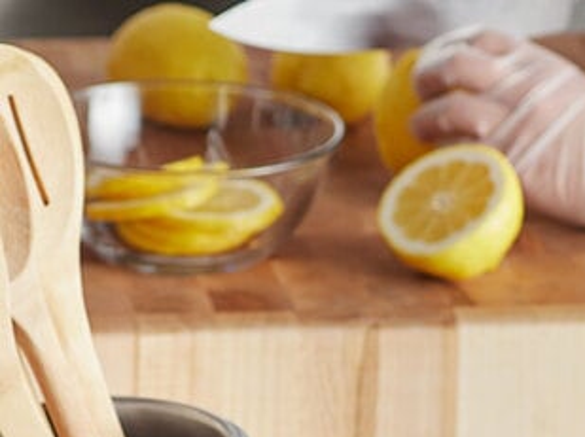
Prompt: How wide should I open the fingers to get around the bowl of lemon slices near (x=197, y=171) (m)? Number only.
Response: 0.13

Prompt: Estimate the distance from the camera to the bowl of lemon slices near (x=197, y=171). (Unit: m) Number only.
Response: 1.63

